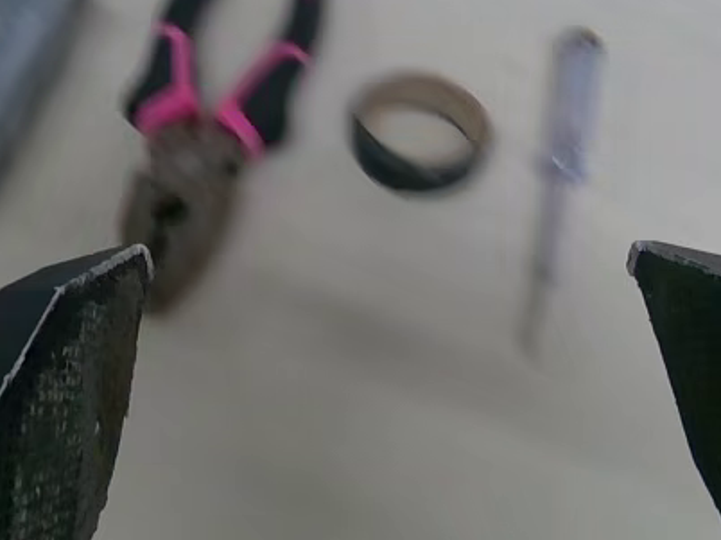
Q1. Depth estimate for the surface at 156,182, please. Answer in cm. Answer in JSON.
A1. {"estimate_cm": 18.4}

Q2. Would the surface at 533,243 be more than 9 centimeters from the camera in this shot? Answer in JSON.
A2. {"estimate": true}

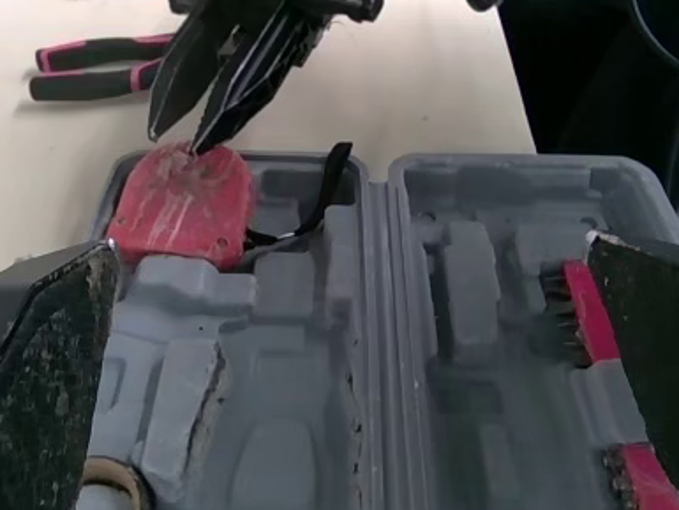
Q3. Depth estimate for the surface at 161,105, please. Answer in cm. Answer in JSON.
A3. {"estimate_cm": 29.7}

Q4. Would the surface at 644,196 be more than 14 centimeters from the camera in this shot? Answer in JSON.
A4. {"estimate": true}

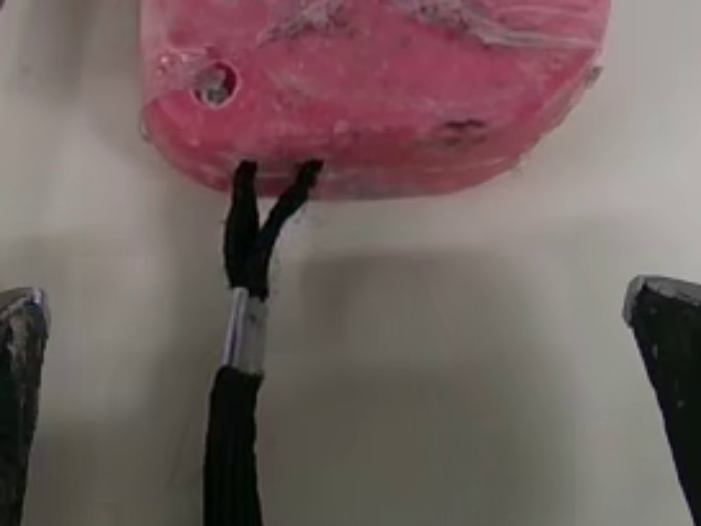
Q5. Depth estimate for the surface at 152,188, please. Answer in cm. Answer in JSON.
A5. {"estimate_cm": 12.4}

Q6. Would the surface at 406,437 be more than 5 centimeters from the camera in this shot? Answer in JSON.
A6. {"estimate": true}

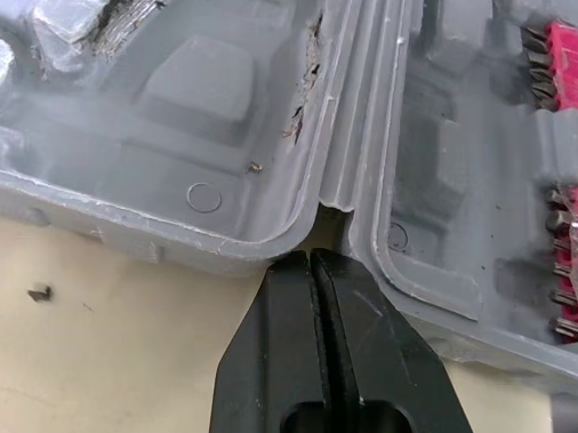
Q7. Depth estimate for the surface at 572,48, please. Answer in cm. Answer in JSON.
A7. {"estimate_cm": 16.1}

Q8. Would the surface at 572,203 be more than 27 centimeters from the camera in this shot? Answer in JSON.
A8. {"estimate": false}

